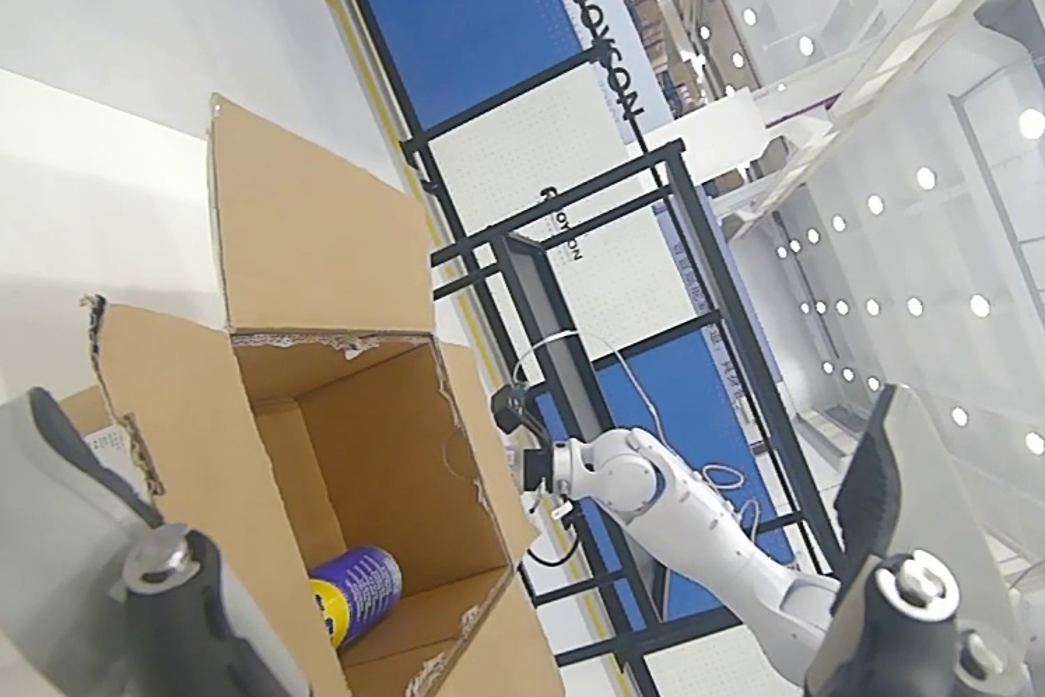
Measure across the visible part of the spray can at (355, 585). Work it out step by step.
Physical size ≈ 6.1 cm
Edges: (340, 555), (374, 623)
Apparent size = √((374 − 340)² + (623 − 555)²) = 76 px
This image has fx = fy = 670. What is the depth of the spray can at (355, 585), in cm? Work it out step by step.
Distance = focal length × physical size / apparent size = 670 × 6.1 / 76 = 53.8 cm
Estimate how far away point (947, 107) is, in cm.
498.0
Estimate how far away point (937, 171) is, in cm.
527.3
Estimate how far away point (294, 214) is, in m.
0.398
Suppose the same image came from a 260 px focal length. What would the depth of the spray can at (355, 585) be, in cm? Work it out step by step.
Distance = focal length × physical size / apparent size = 260 × 6.1 / 76 = 20.9 cm
